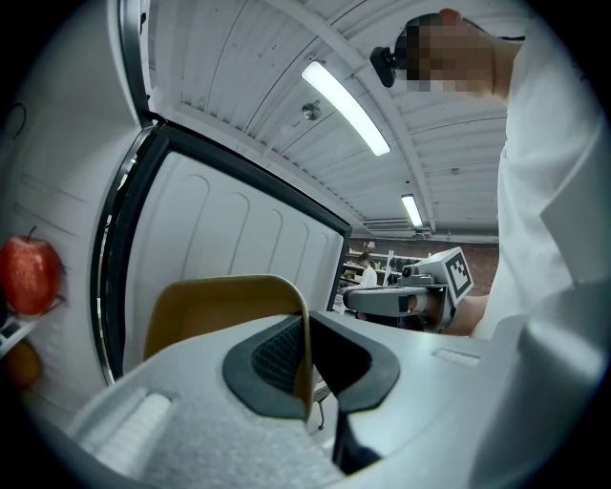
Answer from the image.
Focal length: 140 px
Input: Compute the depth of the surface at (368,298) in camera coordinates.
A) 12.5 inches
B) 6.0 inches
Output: B) 6.0 inches
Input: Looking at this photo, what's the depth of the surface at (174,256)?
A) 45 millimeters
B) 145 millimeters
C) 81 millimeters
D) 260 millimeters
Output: B) 145 millimeters
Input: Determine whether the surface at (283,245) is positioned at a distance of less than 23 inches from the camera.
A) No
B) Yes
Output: B) Yes
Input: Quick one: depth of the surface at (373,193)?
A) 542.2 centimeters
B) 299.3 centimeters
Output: B) 299.3 centimeters
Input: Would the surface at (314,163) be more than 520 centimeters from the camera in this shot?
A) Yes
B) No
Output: B) No
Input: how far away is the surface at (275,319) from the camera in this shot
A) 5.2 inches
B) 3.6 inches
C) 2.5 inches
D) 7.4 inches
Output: B) 3.6 inches
